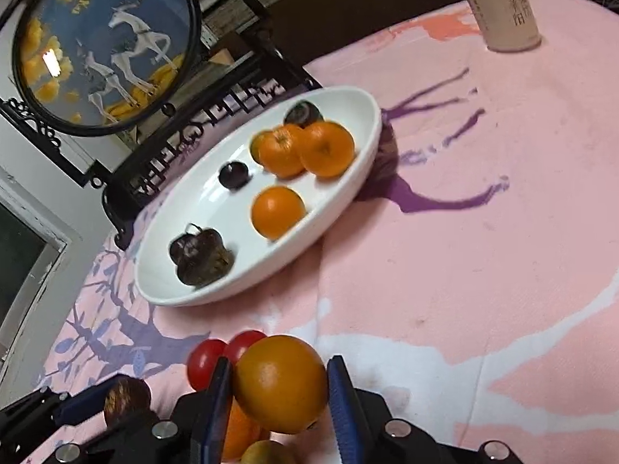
true width of the orange at 279,379 - 4 cm
deeper object, the round deer painting vs the orange at 279,379 - the round deer painting
depth of the white plate - 36 cm
